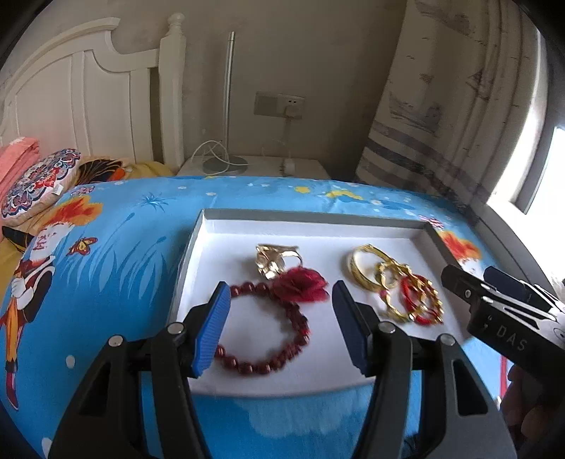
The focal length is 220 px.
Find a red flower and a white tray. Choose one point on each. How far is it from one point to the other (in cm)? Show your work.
Red flower: at (301, 284), depth: about 16.8 cm
White tray: at (220, 249), depth: about 21.1 cm
Offset across the image: about 8.0 cm
Depth offset = 21.1 - 16.8 = 4.3 cm
Distance = sqrt(offset across the image^2 + depth offset^2) = sqrt(8.0^2 + 4.3^2) = 9.1 cm
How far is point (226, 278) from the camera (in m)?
0.186
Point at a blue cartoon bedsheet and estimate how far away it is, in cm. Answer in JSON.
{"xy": [97, 274], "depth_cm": 16.0}
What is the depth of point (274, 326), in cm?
15.8
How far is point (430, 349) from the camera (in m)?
0.062
